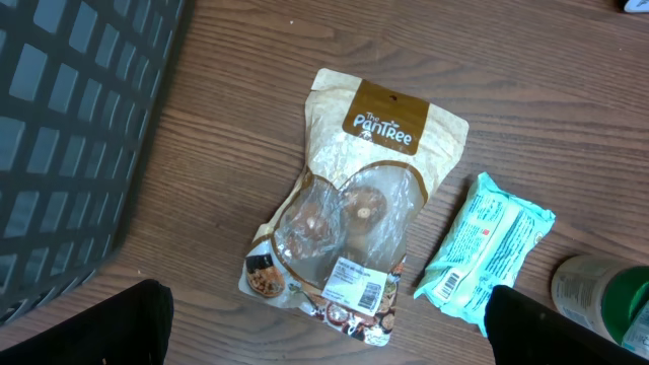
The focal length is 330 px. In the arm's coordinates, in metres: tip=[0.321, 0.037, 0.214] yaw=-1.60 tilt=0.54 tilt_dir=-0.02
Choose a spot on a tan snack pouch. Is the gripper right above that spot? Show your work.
Tan snack pouch: pixel (322, 265)
Where the gripper would land: (324, 240)
Error right in the picture ≈ -0.001 m
Error up in the picture ≈ -0.021 m
Picture right, in the arm's axes = (cos(yaw), sin(yaw)) = (cos(-1.60), sin(-1.60)) = (-0.029, -1.000)
Picture up, in the arm's axes = (-sin(yaw), cos(yaw)) = (1.000, -0.029)
Move = error right * picture right + error up * picture up = -0.001 * (-0.029, -1.000) + (-0.021) * (1.000, -0.029) = (-0.021, 0.002) m
Target = tip + move = (0.321, 0.037) + (-0.021, 0.002) = (0.300, 0.039) m
Distance to move = sqrt((-0.021)^2 + 0.002^2) = 0.021 m
Lined up (within 0.02 m)? 0.021 >= 0.02, so no
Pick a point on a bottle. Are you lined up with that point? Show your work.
Bottle: pixel (600, 285)
Where the gripper would land: (324, 240)
Error right in the picture ≈ 0.217 m
Error up in the picture ≈ -0.030 m
Picture right, in the arm's axes = (cos(yaw), sin(yaw)) = (cos(-1.60), sin(-1.60)) = (-0.029, -1.000)
Picture up, in the arm's axes = (-sin(yaw), cos(yaw)) = (1.000, -0.029)
Move = error right * picture right + error up * picture up = 0.217 * (-0.029, -1.000) + (-0.030) * (1.000, -0.029) = (-0.036, -0.216) m
Target = tip + move = (0.321, 0.037) + (-0.036, -0.216) = (0.285, -0.179) m
Distance to move = sqrt((-0.036)^2 + (-0.216)^2) = 0.219 m
Lined up (within 0.02 m)? 0.219 >= 0.02, so no
